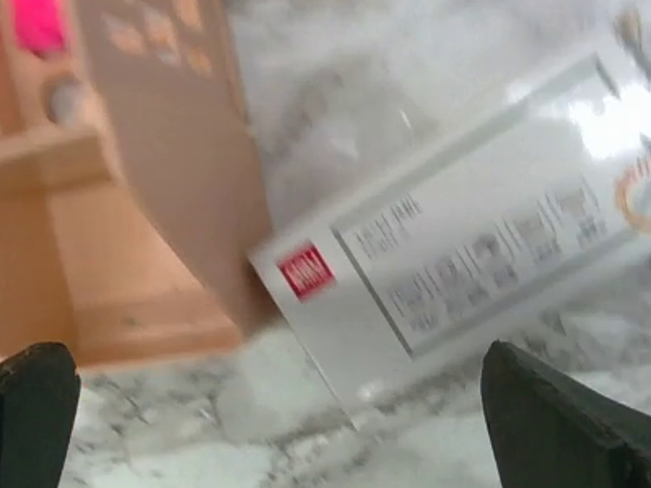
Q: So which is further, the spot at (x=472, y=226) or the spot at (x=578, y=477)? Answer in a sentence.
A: The spot at (x=472, y=226) is farther.
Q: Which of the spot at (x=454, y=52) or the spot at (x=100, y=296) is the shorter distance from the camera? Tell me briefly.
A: the spot at (x=454, y=52)
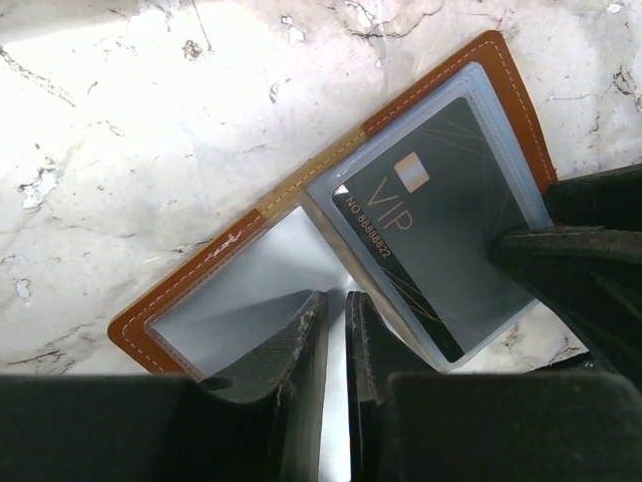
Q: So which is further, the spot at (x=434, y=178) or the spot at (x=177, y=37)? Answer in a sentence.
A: The spot at (x=434, y=178) is farther.
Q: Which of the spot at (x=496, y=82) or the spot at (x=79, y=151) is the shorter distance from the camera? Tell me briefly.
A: the spot at (x=79, y=151)
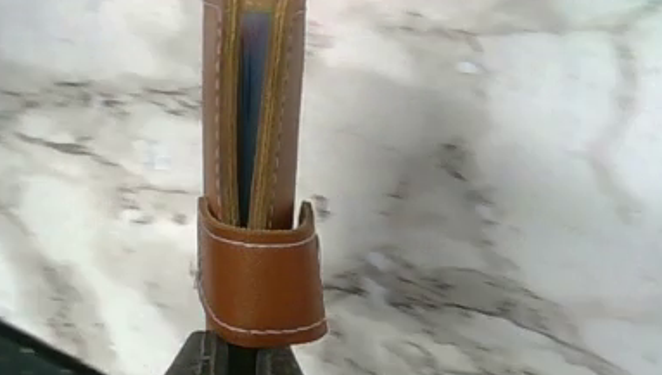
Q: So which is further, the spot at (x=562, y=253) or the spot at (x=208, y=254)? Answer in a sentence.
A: The spot at (x=562, y=253) is farther.
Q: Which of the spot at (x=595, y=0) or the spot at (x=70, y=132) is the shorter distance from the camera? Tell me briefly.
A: the spot at (x=595, y=0)
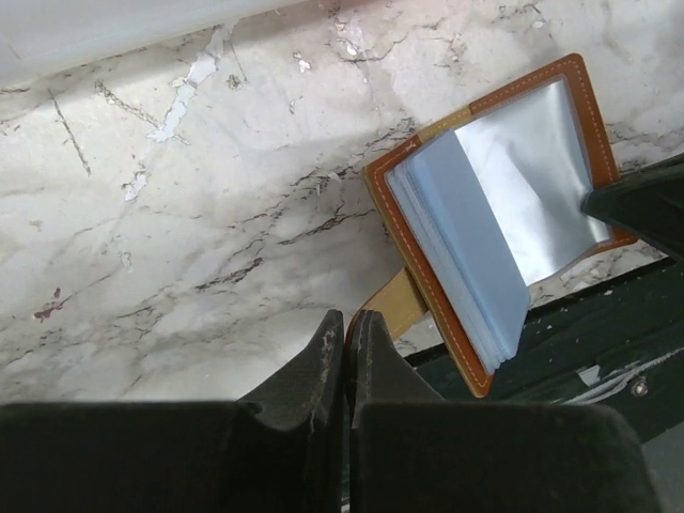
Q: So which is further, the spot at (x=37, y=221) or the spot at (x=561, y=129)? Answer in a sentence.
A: The spot at (x=561, y=129) is farther.
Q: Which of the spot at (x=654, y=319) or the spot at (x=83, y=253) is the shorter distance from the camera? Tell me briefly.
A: the spot at (x=83, y=253)
